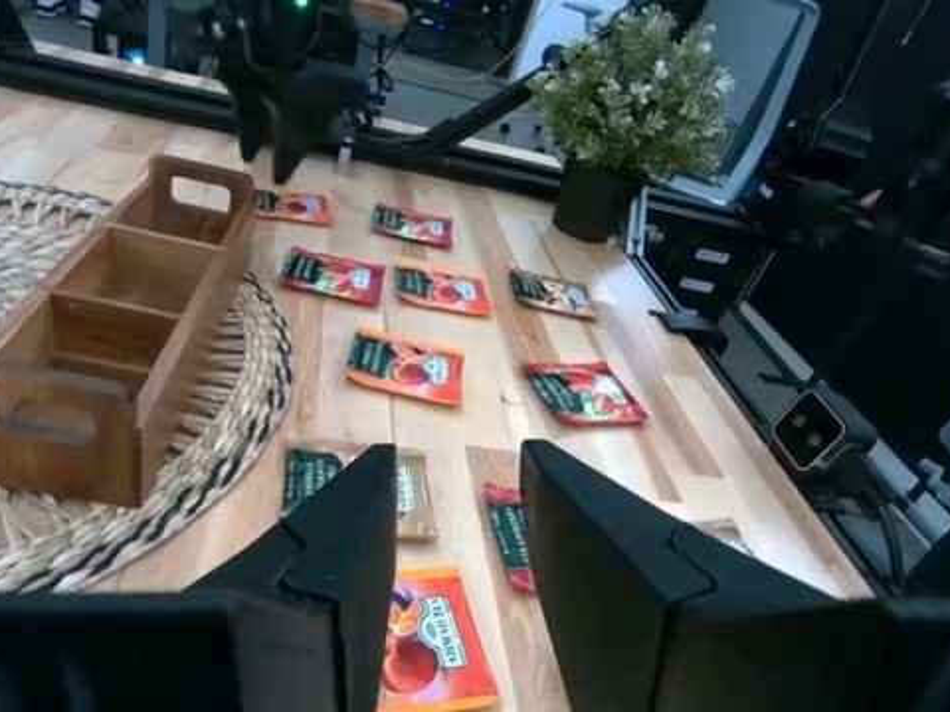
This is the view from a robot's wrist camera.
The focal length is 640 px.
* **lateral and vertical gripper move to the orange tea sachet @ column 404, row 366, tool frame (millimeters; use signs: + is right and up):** -12, -91
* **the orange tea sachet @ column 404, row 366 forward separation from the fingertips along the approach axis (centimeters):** 29.7
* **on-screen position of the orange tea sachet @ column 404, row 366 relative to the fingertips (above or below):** above
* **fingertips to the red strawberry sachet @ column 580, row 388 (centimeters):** 35.7
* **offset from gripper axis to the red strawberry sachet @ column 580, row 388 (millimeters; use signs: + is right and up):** 111, -115
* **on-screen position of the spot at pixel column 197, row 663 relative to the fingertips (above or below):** below
